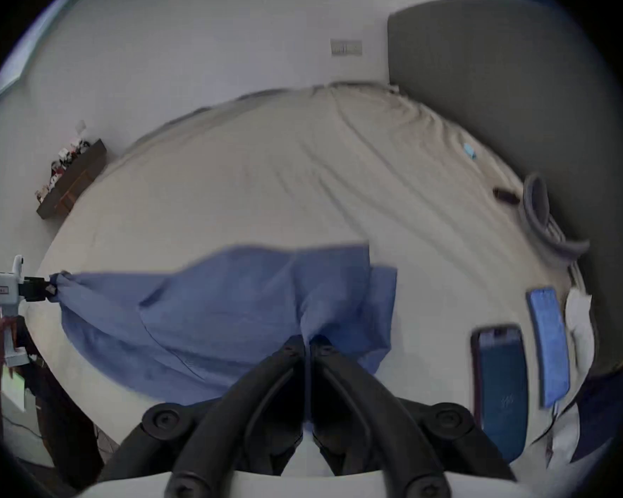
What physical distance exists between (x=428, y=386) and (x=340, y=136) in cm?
48.9

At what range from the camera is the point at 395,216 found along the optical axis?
0.841ft

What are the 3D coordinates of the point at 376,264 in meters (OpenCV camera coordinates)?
(0.073, 0.017, 0.216)

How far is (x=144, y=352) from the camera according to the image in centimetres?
16.8

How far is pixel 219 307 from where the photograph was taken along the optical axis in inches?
7.80

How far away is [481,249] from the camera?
0.211 metres

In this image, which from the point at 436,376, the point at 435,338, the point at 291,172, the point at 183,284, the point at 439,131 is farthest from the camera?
the point at 439,131

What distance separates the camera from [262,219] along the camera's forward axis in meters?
0.274

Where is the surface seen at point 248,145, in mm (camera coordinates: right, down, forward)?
(-159, -264, 453)

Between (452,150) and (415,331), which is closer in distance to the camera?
(415,331)

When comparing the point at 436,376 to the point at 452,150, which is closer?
the point at 436,376

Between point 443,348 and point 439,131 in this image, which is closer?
point 443,348

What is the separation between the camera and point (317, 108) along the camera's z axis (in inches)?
23.98

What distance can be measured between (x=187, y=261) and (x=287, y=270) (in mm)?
149

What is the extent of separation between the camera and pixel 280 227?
262mm

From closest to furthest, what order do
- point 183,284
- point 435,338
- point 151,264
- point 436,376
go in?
point 436,376 → point 435,338 → point 183,284 → point 151,264

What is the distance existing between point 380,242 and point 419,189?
0.138 metres

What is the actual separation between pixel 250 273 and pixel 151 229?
10.18 inches

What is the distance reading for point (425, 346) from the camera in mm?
157

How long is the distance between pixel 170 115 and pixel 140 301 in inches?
58.90

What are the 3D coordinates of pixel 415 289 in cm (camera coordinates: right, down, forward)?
(11.1, 4.3, 19.3)

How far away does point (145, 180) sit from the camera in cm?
46.3

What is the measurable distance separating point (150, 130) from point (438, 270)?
1.854 meters
